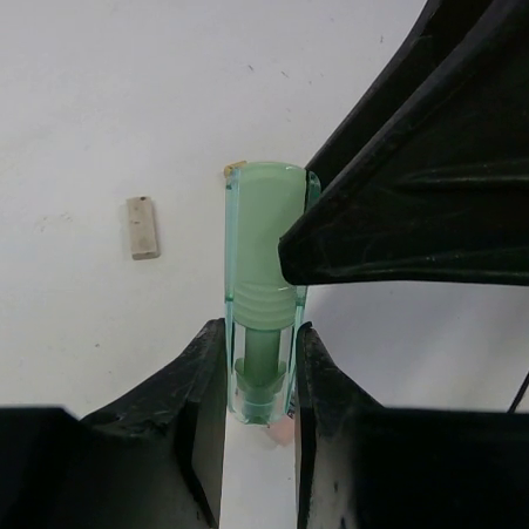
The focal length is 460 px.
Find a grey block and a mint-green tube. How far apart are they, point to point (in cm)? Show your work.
Grey block: at (143, 226), depth: about 37.5 cm
Mint-green tube: at (264, 259), depth: about 13.5 cm
Offset in the image plane: about 11.5 cm
Depth offset = 37.5 - 13.5 = 24.0 cm
Straight-line distance = sqrt(offset in the image plane^2 + depth offset^2) = sqrt(11.5^2 + 24.0^2) = 26.6 cm
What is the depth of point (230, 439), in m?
0.330
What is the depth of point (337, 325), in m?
0.384
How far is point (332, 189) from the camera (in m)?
0.109
